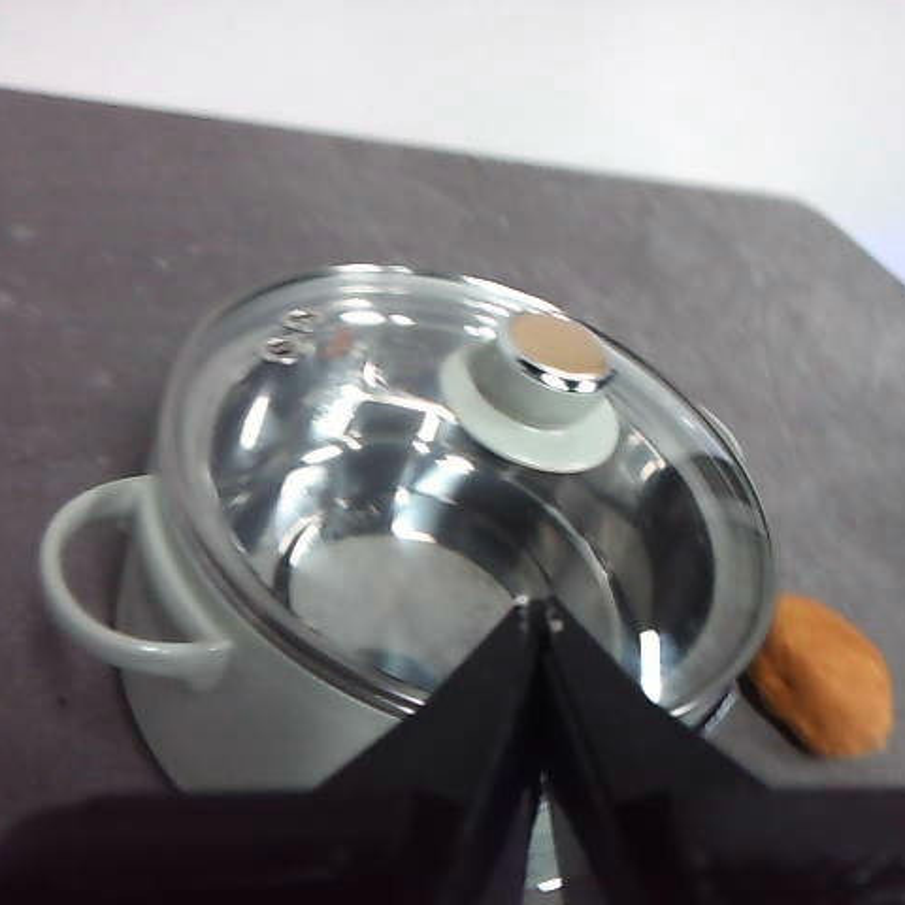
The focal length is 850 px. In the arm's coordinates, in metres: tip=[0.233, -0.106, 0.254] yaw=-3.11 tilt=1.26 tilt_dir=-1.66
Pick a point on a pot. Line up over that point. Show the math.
Pot: at (244, 709)
Spot straight below the gripper: below the picture
Offset right in the picture ≈ -0.043 m
Offset up in the picture ≈ 0.068 m
Picture right, in the arm's axes = (cos(yaw), sin(yaw)) = (cos(-3.11), sin(-3.11)) = (-1.000, -0.032)
Picture up, in the arm's axes = (-sin(yaw), cos(yaw)) = (0.032, -1.000)
Move = offset right × picture right + offset up × picture up = -0.043 × (-1.000, -0.032) + 0.068 × (0.032, -1.000) = (0.045, -0.067) m
Goal = tip + move = (0.233, -0.106) + (0.045, -0.067) = (0.278, -0.173) m
Distance to move = √(0.045² + (-0.067)²) = 0.081 m
Already lined up (within 0.02 m)? 0.081 ≥ 0.02, so no
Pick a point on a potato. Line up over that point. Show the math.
Potato: at (822, 674)
Spot straight below the gripper: below the picture
Offset right in the picture ≈ 0.226 m
Offset up in the picture ≈ 0.181 m
Picture right, in the arm's axes = (cos(yaw), sin(yaw)) = (cos(-3.11), sin(-3.11)) = (-1.000, -0.032)
Picture up, in the arm's axes = (-sin(yaw), cos(yaw)) = (0.032, -1.000)
Move = offset right × picture right + offset up × picture up = 0.226 × (-1.000, -0.032) + 0.181 × (0.032, -1.000) = (-0.220, -0.188) m
Goal = tip + move = (0.233, -0.106) + (-0.220, -0.188) = (0.013, -0.294) m
Distance to move = √((-0.220)² + (-0.188)²) = 0.289 m
Already lined up (within 0.02 m)? 0.289 ≥ 0.02, so no
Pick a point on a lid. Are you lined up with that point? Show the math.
Lid: at (394, 474)
Spot straight below the gripper: below the picture
Offset right in the picture ≈ -0.008 m
Offset up in the picture ≈ 0.233 m
Picture right, in the arm's axes = (cos(yaw), sin(yaw)) = (cos(-3.11), sin(-3.11)) = (-1.000, -0.032)
Picture up, in the arm's axes = (-sin(yaw), cos(yaw)) = (0.032, -1.000)
Move = offset right × picture right + offset up × picture up = -0.008 × (-1.000, -0.032) + 0.233 × (0.032, -1.000) = (0.015, -0.233) m
Goal = tip + move = (0.233, -0.106) + (0.015, -0.233) = (0.248, -0.339) m
Distance to move = √(0.015² + (-0.233)²) = 0.233 m
Lined up (within 0.02 m)? 0.233 ≥ 0.02, so no
